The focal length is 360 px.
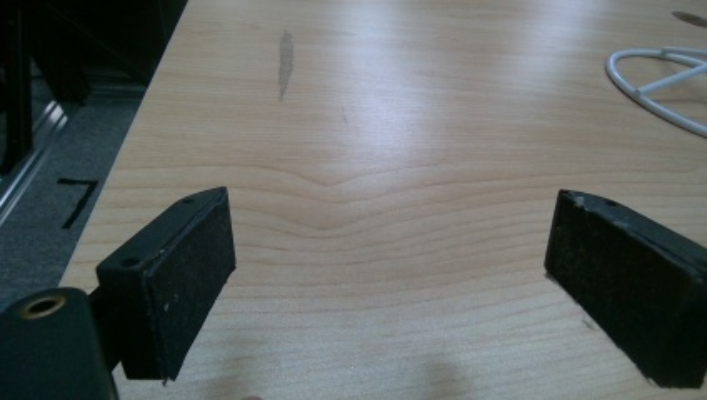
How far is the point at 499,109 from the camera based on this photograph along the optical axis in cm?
23.3

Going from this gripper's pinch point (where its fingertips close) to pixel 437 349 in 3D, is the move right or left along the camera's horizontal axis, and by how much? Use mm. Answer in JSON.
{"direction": "right", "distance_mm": 19}

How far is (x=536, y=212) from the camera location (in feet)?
0.566

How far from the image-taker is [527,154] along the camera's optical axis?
20.3 cm

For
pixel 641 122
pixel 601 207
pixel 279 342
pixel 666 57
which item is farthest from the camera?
pixel 666 57

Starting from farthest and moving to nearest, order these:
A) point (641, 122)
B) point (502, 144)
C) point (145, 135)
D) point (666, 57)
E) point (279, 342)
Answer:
point (666, 57)
point (641, 122)
point (502, 144)
point (145, 135)
point (279, 342)

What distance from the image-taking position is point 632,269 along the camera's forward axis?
72 millimetres

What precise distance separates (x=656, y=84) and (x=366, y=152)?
8.79 inches

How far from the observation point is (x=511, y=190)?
0.594 feet

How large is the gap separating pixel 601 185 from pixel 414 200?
4.17 inches

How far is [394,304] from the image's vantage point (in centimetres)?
13.3

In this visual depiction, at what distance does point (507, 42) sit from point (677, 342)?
0.301 m

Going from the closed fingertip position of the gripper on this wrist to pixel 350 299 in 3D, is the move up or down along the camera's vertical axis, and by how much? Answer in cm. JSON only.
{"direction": "down", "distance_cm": 3.0}

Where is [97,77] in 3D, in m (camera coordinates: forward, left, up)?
(1.121, 0.797, 0.382)

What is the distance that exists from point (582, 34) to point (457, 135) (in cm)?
23.8

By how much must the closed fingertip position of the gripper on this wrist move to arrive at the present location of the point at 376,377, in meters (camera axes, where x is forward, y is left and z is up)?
(0.002, 0.003, -0.050)

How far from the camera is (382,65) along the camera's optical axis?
0.256 meters

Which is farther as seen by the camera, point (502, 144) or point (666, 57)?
point (666, 57)

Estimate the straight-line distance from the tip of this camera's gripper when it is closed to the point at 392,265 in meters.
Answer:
0.038

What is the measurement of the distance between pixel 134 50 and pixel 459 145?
126.6cm

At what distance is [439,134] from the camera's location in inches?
8.17

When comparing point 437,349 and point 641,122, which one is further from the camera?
point 641,122

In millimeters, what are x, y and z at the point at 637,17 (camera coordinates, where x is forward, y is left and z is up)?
(390, -312, 198)

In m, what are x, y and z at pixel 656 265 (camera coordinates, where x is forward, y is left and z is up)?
(0.067, -0.057, -0.012)

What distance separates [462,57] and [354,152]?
0.150 metres

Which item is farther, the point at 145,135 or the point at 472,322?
the point at 145,135

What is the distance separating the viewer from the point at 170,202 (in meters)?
0.153
